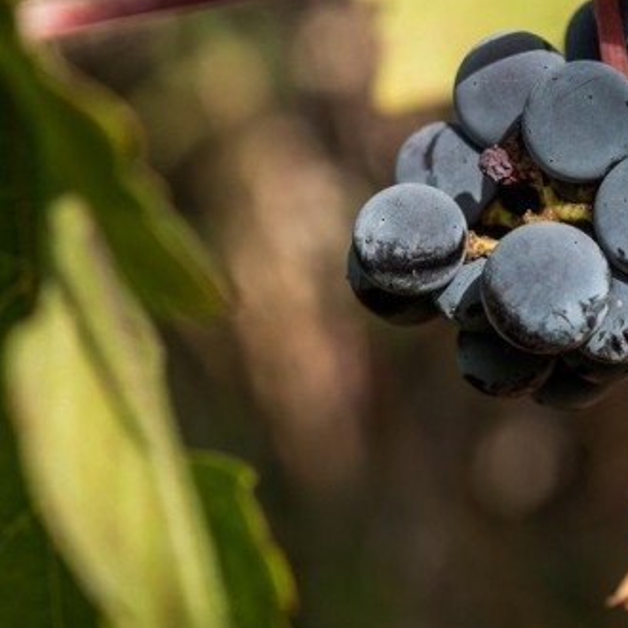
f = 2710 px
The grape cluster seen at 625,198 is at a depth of 27 centimeters.
